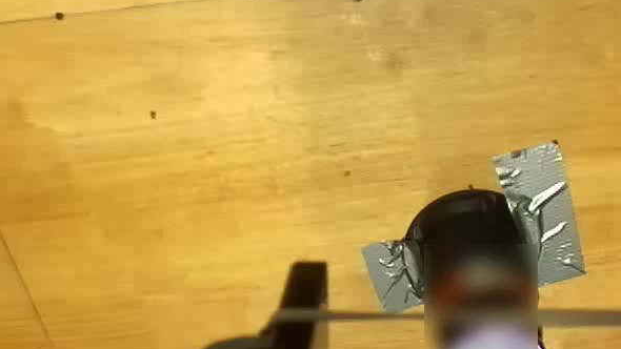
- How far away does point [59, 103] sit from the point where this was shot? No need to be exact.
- ~56 centimeters
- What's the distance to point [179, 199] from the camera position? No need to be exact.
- ~60 centimeters
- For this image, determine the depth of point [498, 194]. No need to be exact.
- ~57 centimeters
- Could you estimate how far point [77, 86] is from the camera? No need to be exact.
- ~56 centimeters
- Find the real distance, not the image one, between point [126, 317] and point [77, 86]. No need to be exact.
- ~21 centimeters
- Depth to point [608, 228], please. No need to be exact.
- ~58 centimeters
